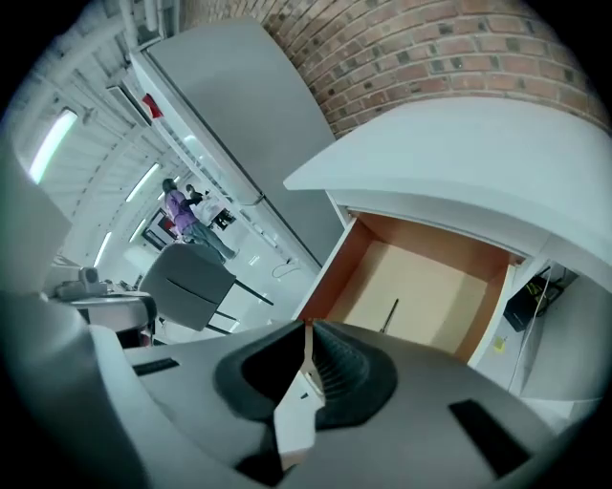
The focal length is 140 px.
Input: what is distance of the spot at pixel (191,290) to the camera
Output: 57.9 centimetres or so.
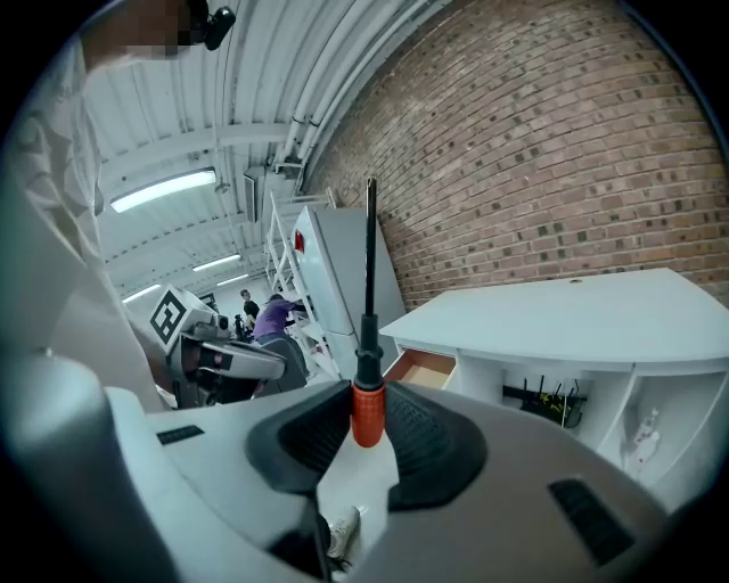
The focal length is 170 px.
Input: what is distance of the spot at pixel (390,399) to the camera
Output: 9.7 centimetres or so.
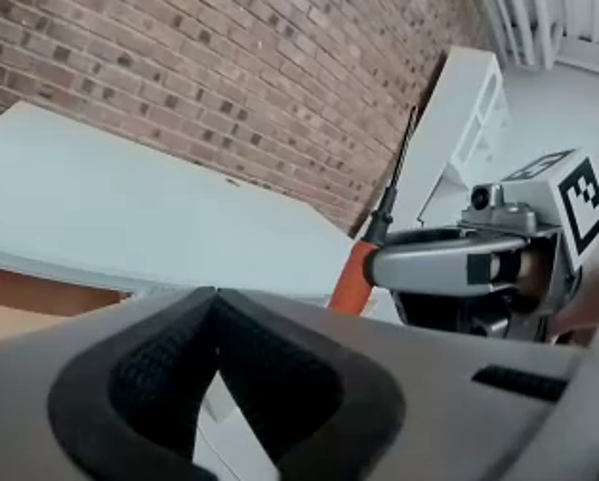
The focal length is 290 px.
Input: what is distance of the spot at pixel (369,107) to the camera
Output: 136.8 centimetres or so.
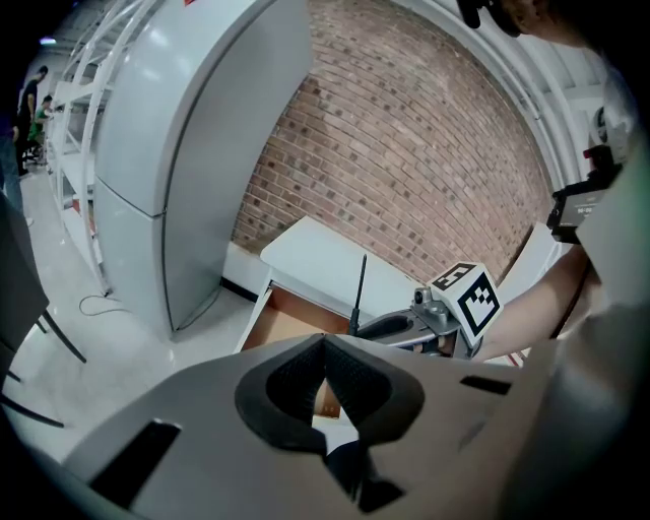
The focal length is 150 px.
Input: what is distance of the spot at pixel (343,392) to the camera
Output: 7.5 centimetres or so.
